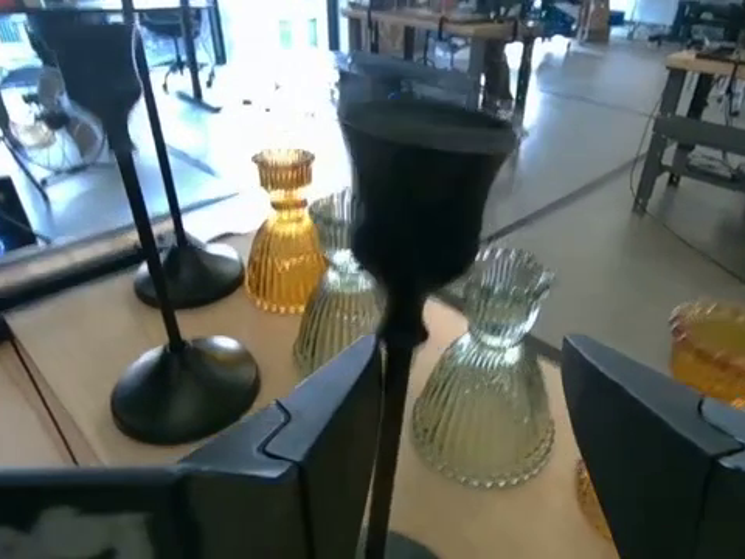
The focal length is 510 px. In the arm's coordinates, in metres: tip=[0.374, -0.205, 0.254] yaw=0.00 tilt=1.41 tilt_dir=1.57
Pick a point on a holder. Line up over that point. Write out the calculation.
Holder: at (413, 202)
Spot straight below the gripper: below the picture
Offset right in the picture: about -0.015 m
Offset up in the picture: about -0.003 m
Picture right, in the arm's axes = (cos(yaw), sin(yaw)) = (cos(0.00), sin(0.00)) = (1.000, 0.000)
Picture up, in the arm's axes = (-sin(yaw), cos(yaw)) = (0.000, 1.000)
Move = offset right * picture right + offset up * picture up = -0.015 * (1.000, 0.000) + (-0.003) * (0.000, 1.000) = (-0.015, -0.003) m
Goal = tip + move = (0.374, -0.205) + (-0.015, -0.003) = (0.359, -0.208) m
Length of the move = sqrt((-0.015)^2 + (-0.003)^2) = 0.015 m
Lined up to begin with (within 0.02 m)? 0.015 < 0.02, so yes
